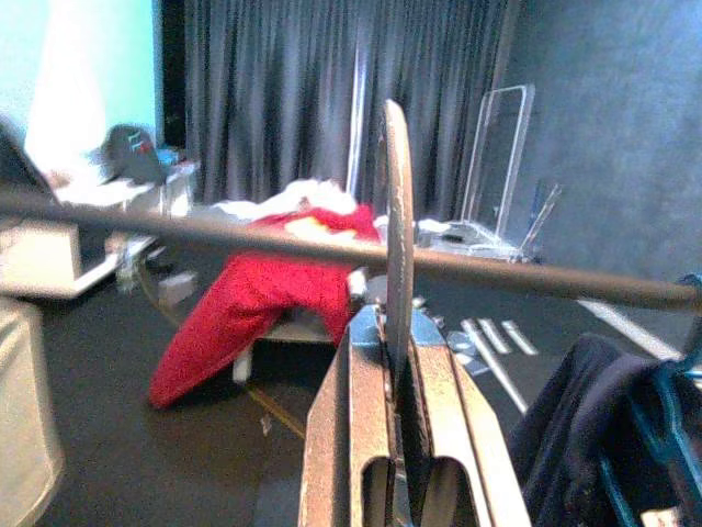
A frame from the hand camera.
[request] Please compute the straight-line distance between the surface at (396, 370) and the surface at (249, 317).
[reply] As the crow flies, the surface at (396, 370) to the surface at (249, 317) is 1.199 m.
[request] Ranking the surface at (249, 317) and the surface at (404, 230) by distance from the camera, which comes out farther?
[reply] Of the surface at (249, 317) and the surface at (404, 230), the more distant from the viewpoint is the surface at (249, 317).
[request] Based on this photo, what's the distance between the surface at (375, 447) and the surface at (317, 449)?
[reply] Taking depth into account, the surface at (375, 447) and the surface at (317, 449) are 0.010 m apart.
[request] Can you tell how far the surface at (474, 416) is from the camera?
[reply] The surface at (474, 416) appears at a camera distance of 0.072 m.
